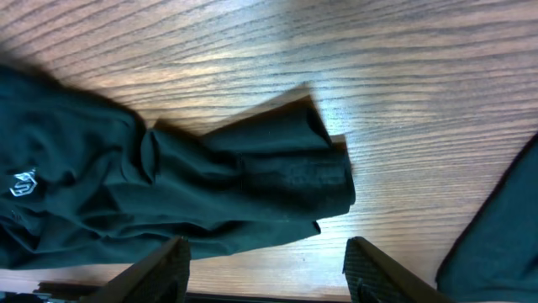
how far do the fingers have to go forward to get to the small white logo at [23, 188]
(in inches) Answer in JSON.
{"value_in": 5.6}

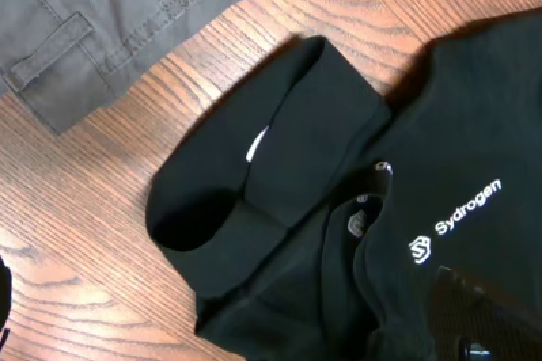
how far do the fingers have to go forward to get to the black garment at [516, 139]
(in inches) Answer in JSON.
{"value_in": 9.1}

